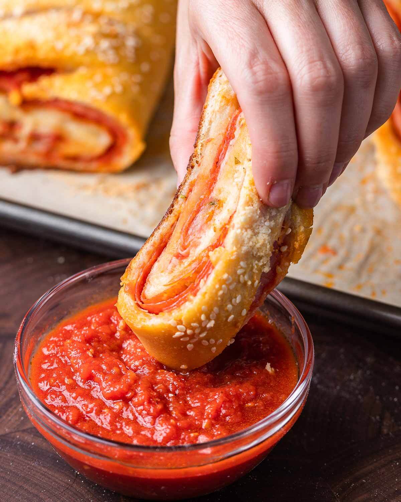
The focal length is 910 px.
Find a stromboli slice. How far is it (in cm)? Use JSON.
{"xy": [211, 246], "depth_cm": 33.4}
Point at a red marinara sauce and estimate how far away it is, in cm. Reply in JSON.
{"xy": [154, 391], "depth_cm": 34.8}
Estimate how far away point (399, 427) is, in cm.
39.9
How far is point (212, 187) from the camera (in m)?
0.347
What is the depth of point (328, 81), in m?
0.306
